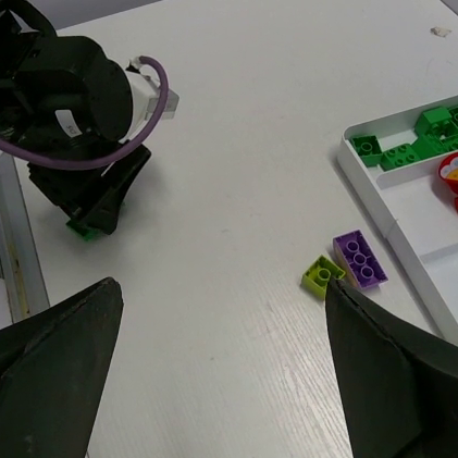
[request] Please tell me how long the purple lego is.
[reply] 6.2 centimeters
[request] How far from the camera would you say the green brick at (317, 279) is?
[reply] 44.0 centimeters
